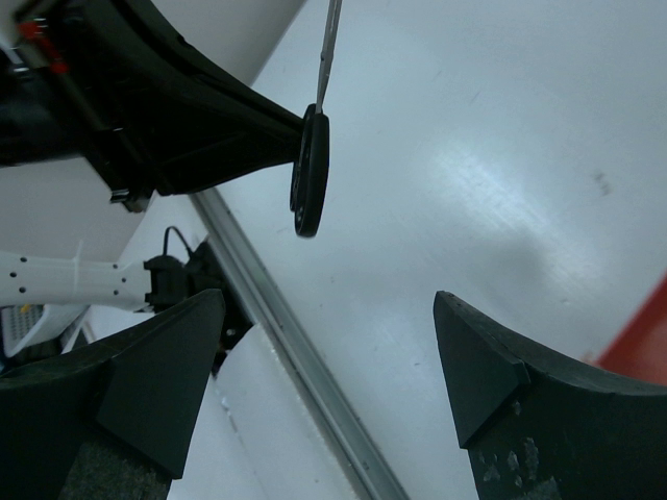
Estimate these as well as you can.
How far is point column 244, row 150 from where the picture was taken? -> It's 9 inches away.
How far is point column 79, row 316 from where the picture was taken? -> It's 39 inches away.
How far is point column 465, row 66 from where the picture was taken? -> It's 20 inches away.
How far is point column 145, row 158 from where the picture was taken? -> It's 8 inches away.
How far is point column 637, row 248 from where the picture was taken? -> It's 15 inches away.
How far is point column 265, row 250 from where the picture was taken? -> It's 26 inches away.
